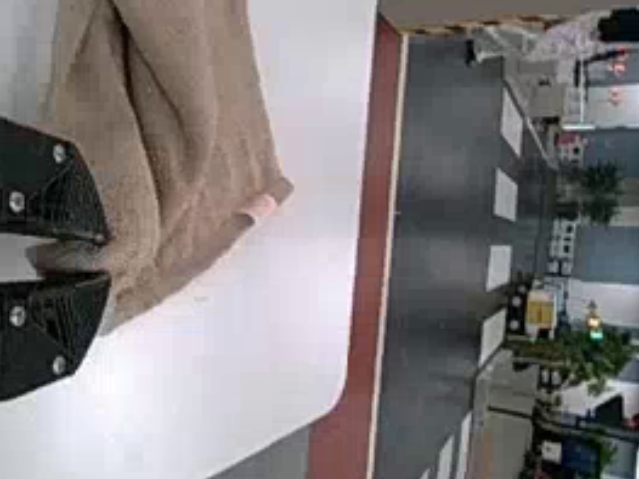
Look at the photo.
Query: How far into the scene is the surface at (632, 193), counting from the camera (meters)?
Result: Estimated at 13.037 meters.
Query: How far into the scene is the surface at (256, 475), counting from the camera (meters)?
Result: Estimated at 2.015 meters.
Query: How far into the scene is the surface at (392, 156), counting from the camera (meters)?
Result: Estimated at 3.155 meters.
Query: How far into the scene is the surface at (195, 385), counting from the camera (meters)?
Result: Estimated at 0.366 meters.
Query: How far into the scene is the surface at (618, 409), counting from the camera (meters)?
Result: Estimated at 5.761 meters.
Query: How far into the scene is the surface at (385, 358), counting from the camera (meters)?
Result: Estimated at 3.349 meters.
